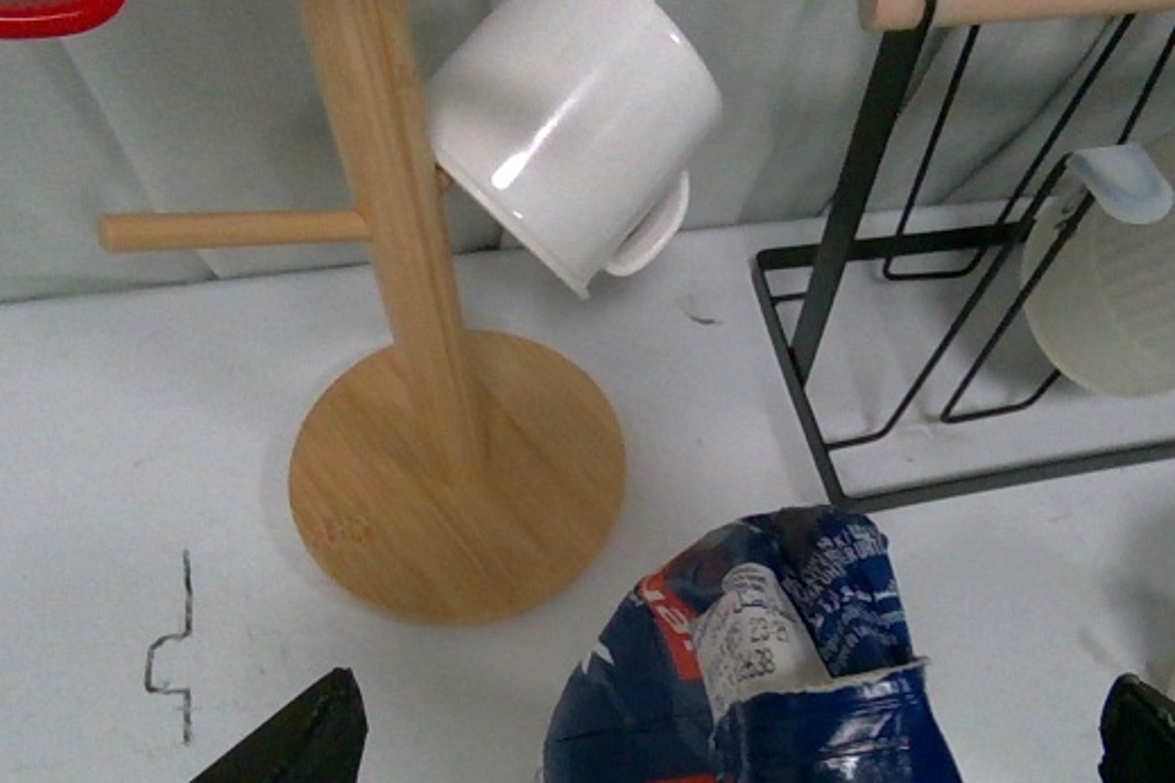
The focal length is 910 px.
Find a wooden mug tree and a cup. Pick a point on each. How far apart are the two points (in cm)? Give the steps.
Wooden mug tree: at (456, 483), depth ≈ 33.4 cm
Cup: at (571, 114), depth ≈ 22.7 cm
Gap across the image ≈ 10.5 cm
Depth gap = 33.4 − 22.7 = 10.7 cm
Straight-line distance = √(gap across the image² + depth gap²) = √(10.5² + 10.7²) = 15.0 cm
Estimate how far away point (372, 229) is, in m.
0.224
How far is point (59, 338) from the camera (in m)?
0.376
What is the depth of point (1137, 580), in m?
0.349
